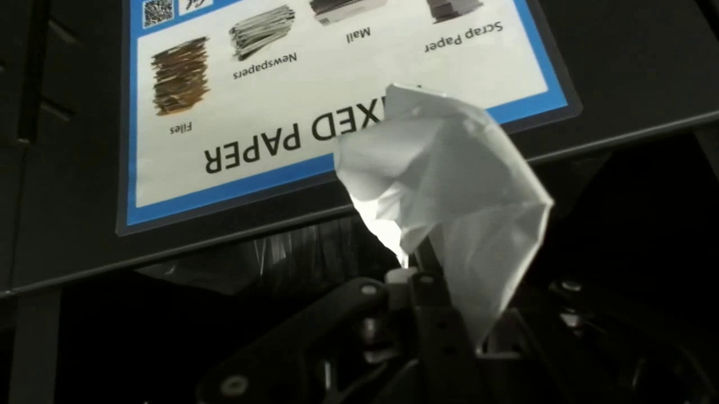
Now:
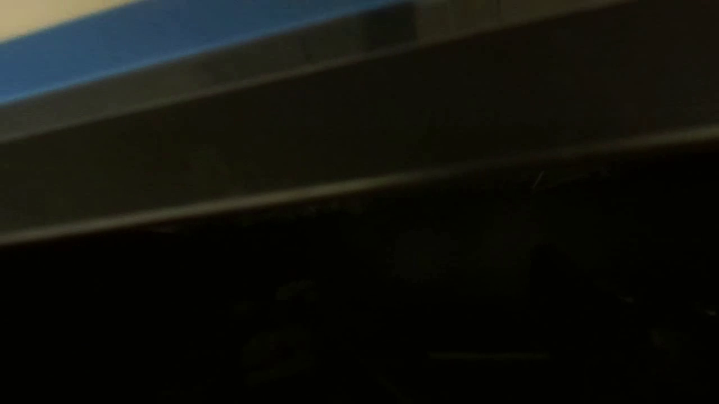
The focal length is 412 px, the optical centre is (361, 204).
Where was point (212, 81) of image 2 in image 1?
[300, 186]
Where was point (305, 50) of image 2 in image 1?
[325, 177]
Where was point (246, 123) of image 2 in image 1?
[309, 196]
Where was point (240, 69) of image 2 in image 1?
[307, 183]
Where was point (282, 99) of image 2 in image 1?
[319, 189]
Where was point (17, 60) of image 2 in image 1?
[240, 184]
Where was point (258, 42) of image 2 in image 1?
[312, 176]
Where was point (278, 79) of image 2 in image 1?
[318, 185]
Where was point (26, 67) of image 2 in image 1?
[243, 186]
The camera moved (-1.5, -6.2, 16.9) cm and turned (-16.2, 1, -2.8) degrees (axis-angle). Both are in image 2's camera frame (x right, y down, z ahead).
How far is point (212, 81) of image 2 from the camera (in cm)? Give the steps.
In image 1: (300, 186)
Lens distortion: small
Corrected for the turn = (300, 186) rotated by (16.2, -1, 2.8) degrees = (293, 61)
Shift in x = 293 - 212 = 81 px
Pixels from centre = 293 - 361 = -68 px
Depth = (focal length · move right - pixels from centre · move ahead) / shift = (412 · (-1.5) - (-68) · 16.9) / 81 = (-618 - (-1149.2)) / 81 = 531.2 / 81 = 6.6 cm
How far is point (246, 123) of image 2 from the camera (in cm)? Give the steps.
In image 1: (309, 196)
Lens distortion: small
Corrected for the turn = (309, 196) rotated by (16.2, -1, 2.8) degrees = (302, 73)
Shift in x = 302 - 246 = 56 px
Pixels from centre = 302 - 361 = -59 px
Depth = (focal length · move right - pixels from centre · move ahead) / shift = (412 · (-1.5) - (-59) · 16.9) / 56 = (-618 - (-997.1)) / 56 = 379.1 / 56 = 6.8 cm
